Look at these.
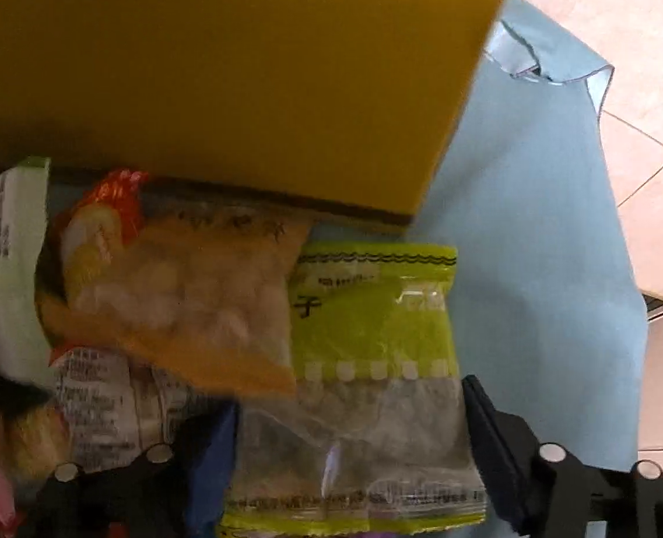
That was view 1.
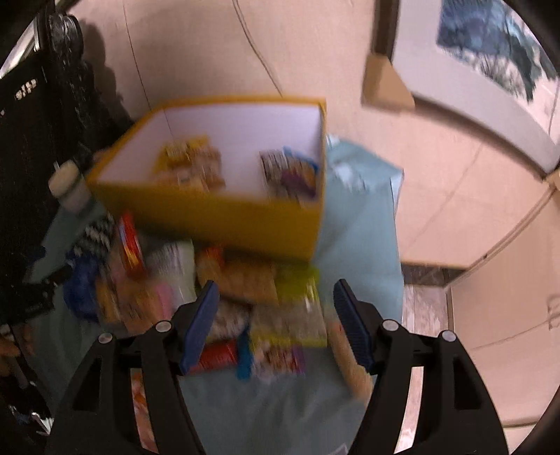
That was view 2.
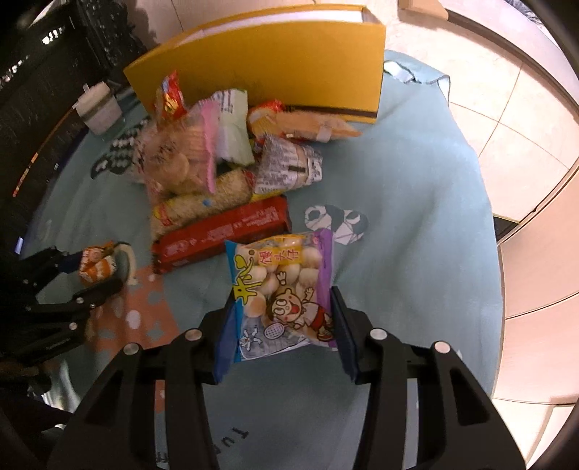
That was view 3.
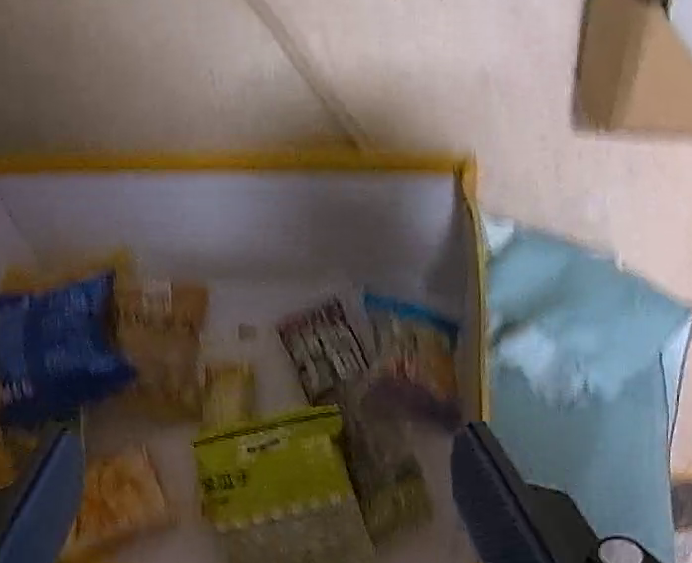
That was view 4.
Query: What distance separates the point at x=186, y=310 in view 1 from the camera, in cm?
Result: 9.5cm.
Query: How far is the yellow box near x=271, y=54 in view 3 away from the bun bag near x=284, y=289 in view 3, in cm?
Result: 20.5cm.
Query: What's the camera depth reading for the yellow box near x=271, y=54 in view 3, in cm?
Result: 15.8cm.
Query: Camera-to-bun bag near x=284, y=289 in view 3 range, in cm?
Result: 10.5cm.
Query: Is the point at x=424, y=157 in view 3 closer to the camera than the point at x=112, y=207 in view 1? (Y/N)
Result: N.
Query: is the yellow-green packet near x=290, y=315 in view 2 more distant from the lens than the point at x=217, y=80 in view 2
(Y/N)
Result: N.
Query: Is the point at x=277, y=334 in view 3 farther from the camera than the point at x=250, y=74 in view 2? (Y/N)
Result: N.
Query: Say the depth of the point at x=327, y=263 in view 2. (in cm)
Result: 26.9cm.
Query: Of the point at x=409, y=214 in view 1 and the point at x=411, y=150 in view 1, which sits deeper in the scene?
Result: The point at x=409, y=214 in view 1.
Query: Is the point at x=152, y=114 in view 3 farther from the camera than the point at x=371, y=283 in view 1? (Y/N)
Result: Y.
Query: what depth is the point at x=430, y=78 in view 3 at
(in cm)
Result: 24.2cm.
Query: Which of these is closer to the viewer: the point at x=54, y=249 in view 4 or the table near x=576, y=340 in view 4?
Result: The table near x=576, y=340 in view 4.
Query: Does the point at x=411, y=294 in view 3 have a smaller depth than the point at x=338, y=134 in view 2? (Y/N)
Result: Y.
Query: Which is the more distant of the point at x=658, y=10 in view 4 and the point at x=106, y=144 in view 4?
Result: The point at x=106, y=144 in view 4.
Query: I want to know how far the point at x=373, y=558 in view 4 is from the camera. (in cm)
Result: 27.9cm.
